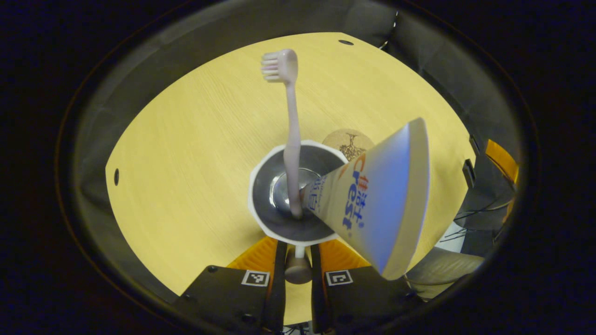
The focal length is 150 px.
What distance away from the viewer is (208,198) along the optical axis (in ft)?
0.59

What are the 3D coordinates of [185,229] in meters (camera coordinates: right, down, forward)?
(-0.185, 0.113, 0.170)

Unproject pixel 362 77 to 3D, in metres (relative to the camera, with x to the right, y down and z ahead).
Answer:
(0.143, -0.231, 0.244)

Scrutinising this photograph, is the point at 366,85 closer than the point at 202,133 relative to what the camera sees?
No

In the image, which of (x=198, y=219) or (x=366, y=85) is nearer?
(x=198, y=219)

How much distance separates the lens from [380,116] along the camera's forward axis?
22.8cm

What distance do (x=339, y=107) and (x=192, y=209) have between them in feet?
0.99

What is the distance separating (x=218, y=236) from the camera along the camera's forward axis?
172 millimetres

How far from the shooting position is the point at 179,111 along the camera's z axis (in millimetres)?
196

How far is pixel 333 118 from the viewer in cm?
21.9

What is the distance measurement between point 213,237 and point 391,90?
1.572 ft

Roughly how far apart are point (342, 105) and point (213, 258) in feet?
1.19

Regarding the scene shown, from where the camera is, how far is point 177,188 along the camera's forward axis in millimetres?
178

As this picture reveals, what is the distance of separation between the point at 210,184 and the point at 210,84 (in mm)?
224

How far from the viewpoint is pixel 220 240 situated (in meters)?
0.17

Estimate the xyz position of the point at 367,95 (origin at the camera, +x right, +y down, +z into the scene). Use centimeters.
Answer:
(13.7, -16.5, 23.4)

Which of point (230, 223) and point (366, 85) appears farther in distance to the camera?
point (366, 85)

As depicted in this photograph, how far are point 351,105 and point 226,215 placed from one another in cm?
28.2

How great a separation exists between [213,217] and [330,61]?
41.9 centimetres

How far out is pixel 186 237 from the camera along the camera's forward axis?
16.8 centimetres

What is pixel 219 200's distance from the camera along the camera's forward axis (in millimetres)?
179
